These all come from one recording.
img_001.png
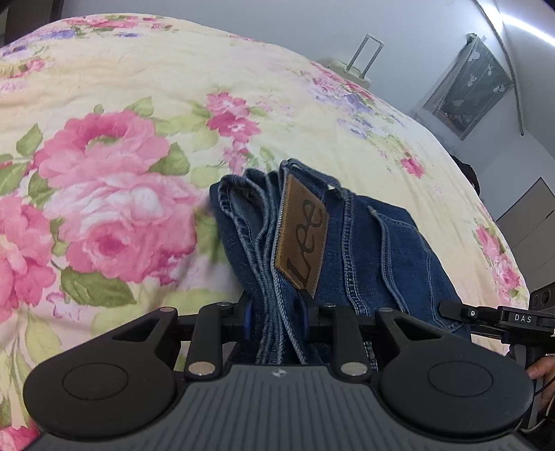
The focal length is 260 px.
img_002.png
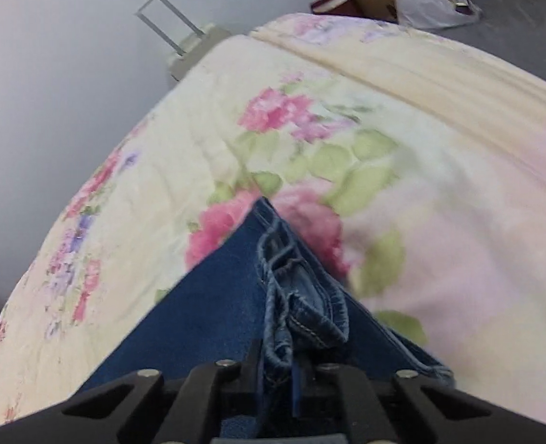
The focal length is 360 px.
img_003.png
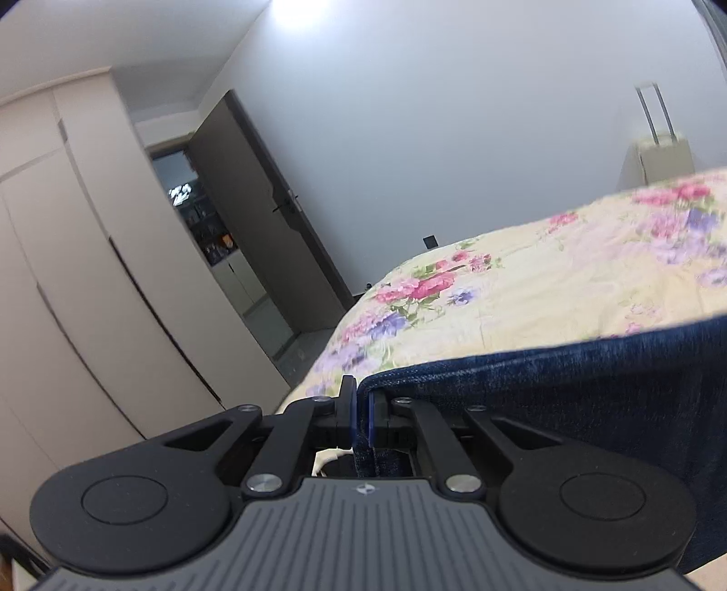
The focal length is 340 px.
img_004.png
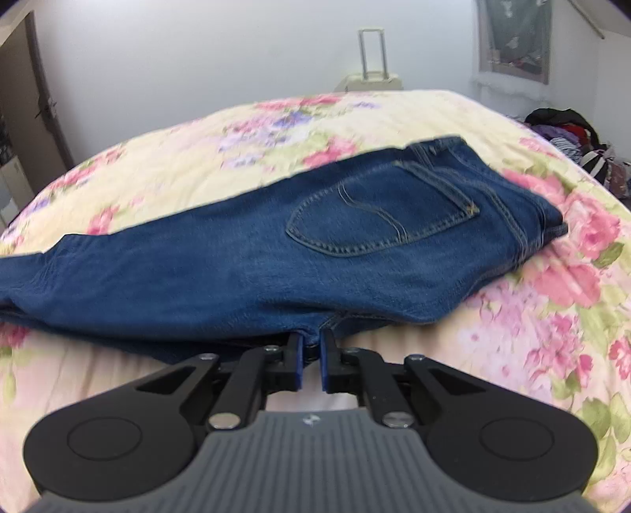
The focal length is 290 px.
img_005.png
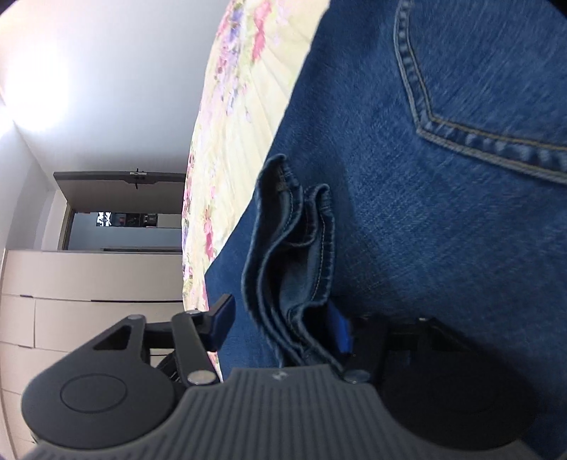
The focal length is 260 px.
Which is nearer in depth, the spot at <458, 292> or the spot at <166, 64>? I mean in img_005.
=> The spot at <458, 292>
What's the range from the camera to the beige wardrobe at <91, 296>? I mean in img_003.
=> 1127 mm
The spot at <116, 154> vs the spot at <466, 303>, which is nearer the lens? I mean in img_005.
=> The spot at <466, 303>
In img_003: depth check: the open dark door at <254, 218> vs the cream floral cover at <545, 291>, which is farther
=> The open dark door
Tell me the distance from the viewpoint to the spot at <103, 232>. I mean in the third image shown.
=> 1212 mm
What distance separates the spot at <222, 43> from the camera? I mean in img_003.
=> 1825 mm
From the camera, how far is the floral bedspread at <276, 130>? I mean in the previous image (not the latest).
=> 608 mm
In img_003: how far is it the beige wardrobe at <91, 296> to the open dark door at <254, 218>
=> 1504 mm
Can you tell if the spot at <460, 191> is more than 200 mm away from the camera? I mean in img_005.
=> No
